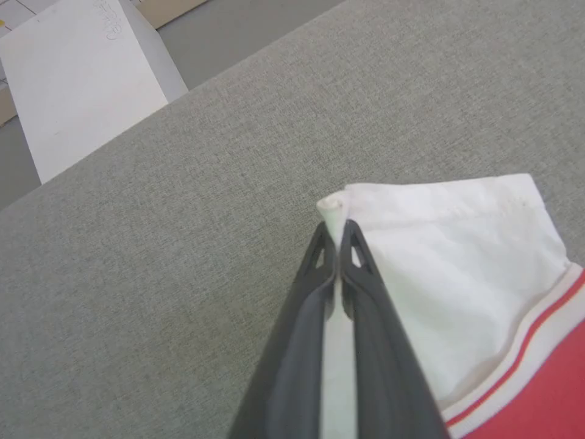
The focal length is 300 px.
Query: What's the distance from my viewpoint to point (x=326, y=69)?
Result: Roughly 17.4cm
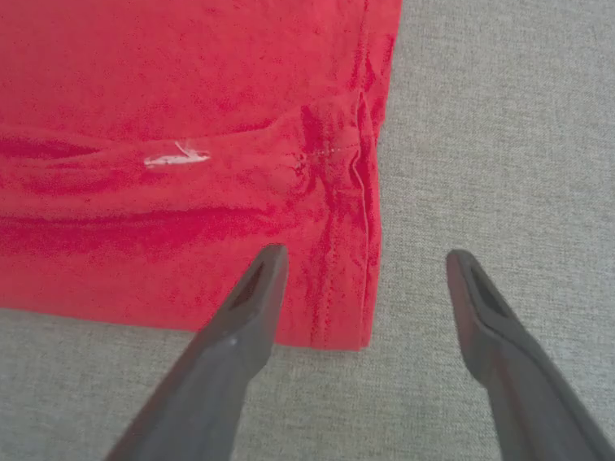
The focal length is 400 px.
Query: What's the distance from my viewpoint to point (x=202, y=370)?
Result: Roughly 7.2cm
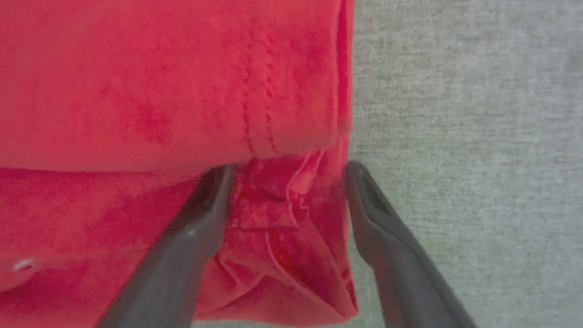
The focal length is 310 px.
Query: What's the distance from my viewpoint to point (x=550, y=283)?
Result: Roughly 10.2cm
